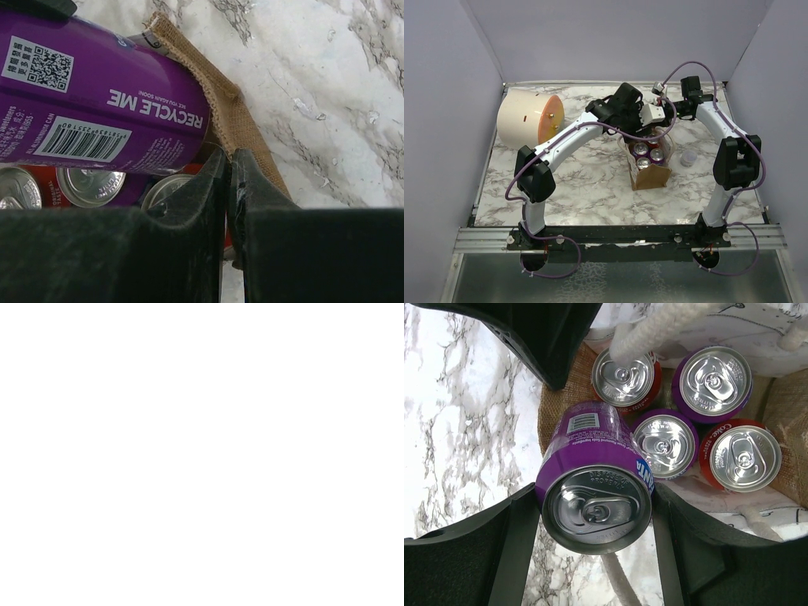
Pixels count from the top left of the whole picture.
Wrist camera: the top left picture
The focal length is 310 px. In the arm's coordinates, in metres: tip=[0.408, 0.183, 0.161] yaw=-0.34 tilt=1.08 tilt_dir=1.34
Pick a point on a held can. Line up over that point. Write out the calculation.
Held can: at (95, 107)
Spot straight below the gripper: (267, 163)
Gap right in the picture ≈ -0.042 m
Gap up in the picture ≈ 0.016 m
Picture right, in the arm's axes = (cos(yaw), sin(yaw)) = (cos(-0.34), sin(-0.34)) = (0.943, -0.333)
Picture up, in the arm's axes = (-sin(yaw), cos(yaw)) = (0.333, 0.943)
Move = gap right × picture right + gap up × picture up = -0.042 × (0.943, -0.333) + 0.016 × (0.333, 0.943) = (-0.034, 0.029) m
New position = tip + move = (0.408, 0.183) + (-0.034, 0.029) = (0.374, 0.212) m
Distance to move = √((-0.034)² + 0.029²) = 0.045 m
Lined up before the move (within 0.02 m)? 0.045 ≥ 0.02, so no
